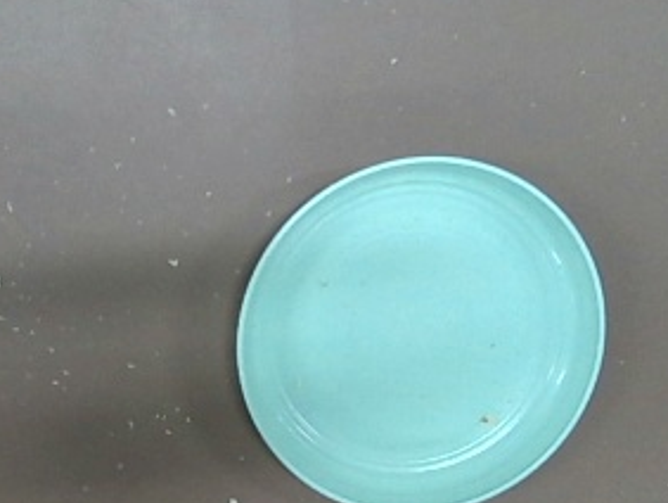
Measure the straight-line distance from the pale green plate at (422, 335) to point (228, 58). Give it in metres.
~0.184 m
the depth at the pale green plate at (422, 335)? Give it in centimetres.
~52.3 cm
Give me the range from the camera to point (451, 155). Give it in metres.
~0.515 m
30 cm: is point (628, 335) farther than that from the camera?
yes
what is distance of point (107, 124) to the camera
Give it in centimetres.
~47.8 cm
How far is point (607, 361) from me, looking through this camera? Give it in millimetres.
~552 mm
